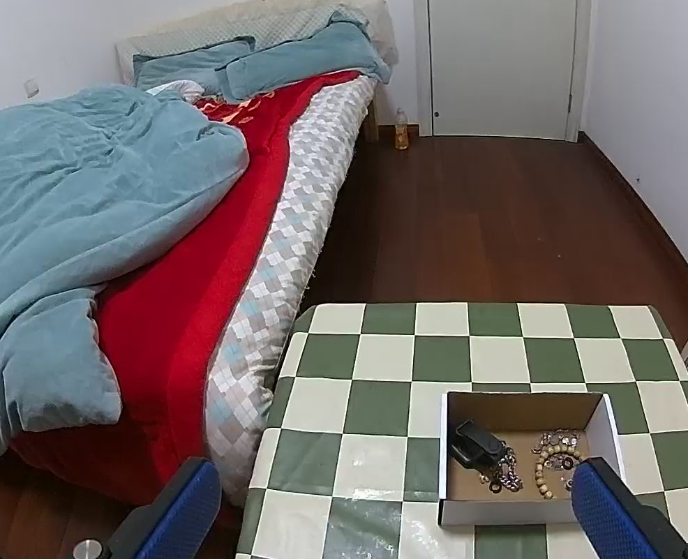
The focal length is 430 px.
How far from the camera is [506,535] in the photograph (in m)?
0.349

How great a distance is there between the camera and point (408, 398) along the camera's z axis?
1.652 ft

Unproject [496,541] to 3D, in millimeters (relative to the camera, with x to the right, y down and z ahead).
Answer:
(147, 257, 346)

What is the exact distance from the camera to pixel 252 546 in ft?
1.245

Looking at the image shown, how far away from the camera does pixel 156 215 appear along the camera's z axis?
2.439 ft

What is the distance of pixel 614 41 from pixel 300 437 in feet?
7.122

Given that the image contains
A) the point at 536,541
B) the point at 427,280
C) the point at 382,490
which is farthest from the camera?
the point at 427,280

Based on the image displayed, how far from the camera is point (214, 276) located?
0.682m

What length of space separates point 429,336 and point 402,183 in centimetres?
145.6

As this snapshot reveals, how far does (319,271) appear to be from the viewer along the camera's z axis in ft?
4.846

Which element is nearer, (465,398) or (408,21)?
(465,398)

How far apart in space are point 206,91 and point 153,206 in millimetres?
1451

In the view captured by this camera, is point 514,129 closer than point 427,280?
No

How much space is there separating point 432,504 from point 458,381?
0.549ft

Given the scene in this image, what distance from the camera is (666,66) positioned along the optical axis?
1133mm

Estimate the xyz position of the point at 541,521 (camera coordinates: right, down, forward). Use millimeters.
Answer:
(195, 240, 345)

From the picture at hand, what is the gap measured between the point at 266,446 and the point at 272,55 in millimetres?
1938

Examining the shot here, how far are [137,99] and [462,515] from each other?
4.861 feet

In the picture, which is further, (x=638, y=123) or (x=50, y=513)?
(x=638, y=123)

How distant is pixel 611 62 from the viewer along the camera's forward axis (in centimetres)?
161.7

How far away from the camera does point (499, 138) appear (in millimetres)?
2288

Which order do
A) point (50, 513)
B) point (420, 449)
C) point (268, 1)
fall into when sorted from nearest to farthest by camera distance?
point (420, 449), point (50, 513), point (268, 1)

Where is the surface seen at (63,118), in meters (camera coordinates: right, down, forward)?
(-0.813, -0.486, 0.980)
